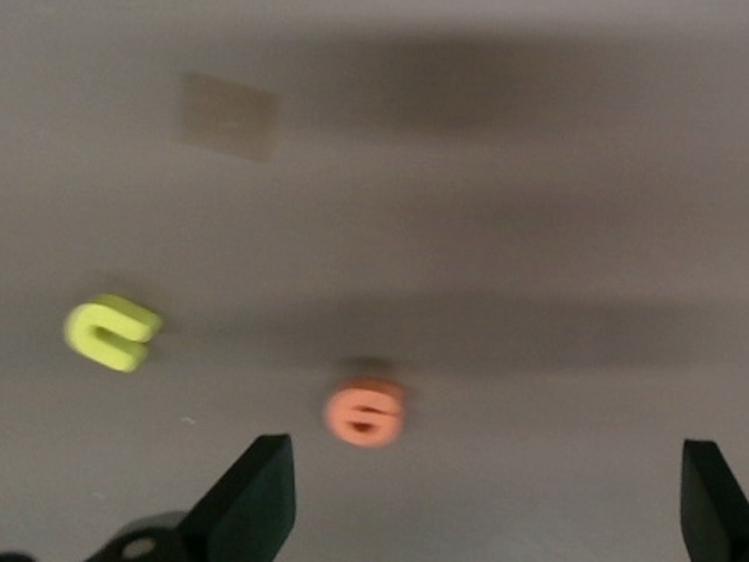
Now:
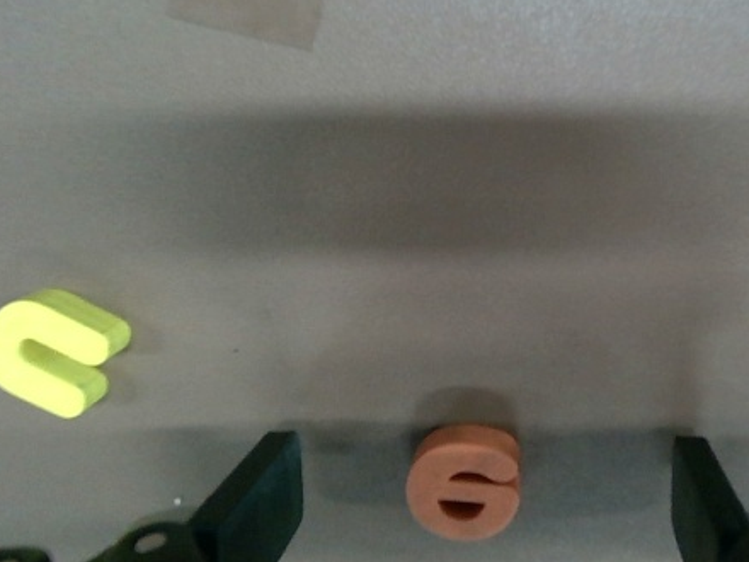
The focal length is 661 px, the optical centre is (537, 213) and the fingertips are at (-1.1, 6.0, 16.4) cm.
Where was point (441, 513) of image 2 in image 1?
[350, 429]
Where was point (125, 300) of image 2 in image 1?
[156, 302]
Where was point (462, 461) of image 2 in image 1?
[363, 400]
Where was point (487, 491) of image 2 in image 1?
[380, 418]
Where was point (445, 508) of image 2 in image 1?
[352, 426]
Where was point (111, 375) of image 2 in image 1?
[150, 347]
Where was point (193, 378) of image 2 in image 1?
[201, 349]
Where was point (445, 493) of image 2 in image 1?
[351, 417]
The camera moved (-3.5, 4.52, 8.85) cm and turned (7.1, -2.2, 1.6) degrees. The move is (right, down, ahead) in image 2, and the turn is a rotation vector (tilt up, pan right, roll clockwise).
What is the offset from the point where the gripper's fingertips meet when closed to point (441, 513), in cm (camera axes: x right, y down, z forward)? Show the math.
Same point in image 1: (350, 429)
Lens distortion: small
Corrected for the turn = (350, 429) rotated by (-7.1, 2.2, -1.6) degrees = (376, 526)
Parallax in x = 376 - 441 = -65 px
Pixels from centre = 376 - 537 = -161 px
Depth = (focal length · move right - pixels from centre · move ahead) / parallax = (661 · (-3.5) - (-161) · 8.85) / (-65) = (-2313.5 - (-1424.85)) / (-65) = -888.65 / (-65) = 13.7 cm
Right of the camera = (x - centre x) · depth / focal length = (441 - 537) · 13.7 / 661 = -2.0 cm
Down from the camera = (y - centre y) · depth / focal length = (513 - 213) · 13.7 / 661 = 6.2 cm
Offset = (right, down, depth) - fingertips = (-2.0, 6.2, 13.7) - (-1.1, 6.0, 16.4) = (-0.9, 0.2, -2.7) cm
Would the fingertips close on that exact spot? maybe
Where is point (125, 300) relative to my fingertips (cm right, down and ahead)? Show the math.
Same point in image 1: (156, 302)
Lens distortion: small
Corrected for the turn = (156, 302) rotated by (-7.1, 2.2, -1.6) degrees = (184, 395)
Parallax in y = 395 - 300 = 95 px
Pixels from centre = 395 - 213 = 182 px
Depth = (focal length · move down - pixels from centre · move ahead) / parallax = (661 · 4.52 - 182 · 8.85) / 95 = (2987.72 - 1610.7) / 95 = 1377.02 / 95 = 14.5 cm
Right of the camera = (x - centre x) · depth / focal length = (125 - 537) · 14.5 / 661 = -9.0 cm
Down from the camera = (y - centre y) · depth / focal length = (300 - 213) · 14.5 / 661 = 1.9 cm
Offset = (right, down, depth) - fingertips = (-9.0, 1.9, 14.5) - (-1.1, 6.0, 16.4) = (-7.9, -4.1, -1.9) cm
Would the fingertips close on that exact spot? no
